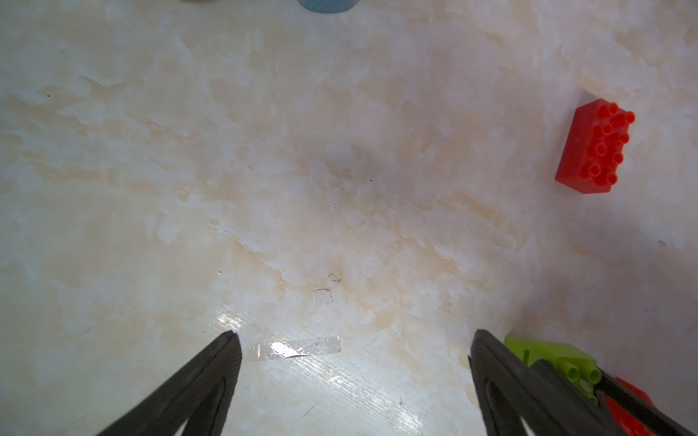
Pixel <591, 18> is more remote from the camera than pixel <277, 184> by 1.3 in.
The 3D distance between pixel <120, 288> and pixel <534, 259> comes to 12.4 in.
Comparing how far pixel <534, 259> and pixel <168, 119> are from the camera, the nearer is pixel <168, 119>.
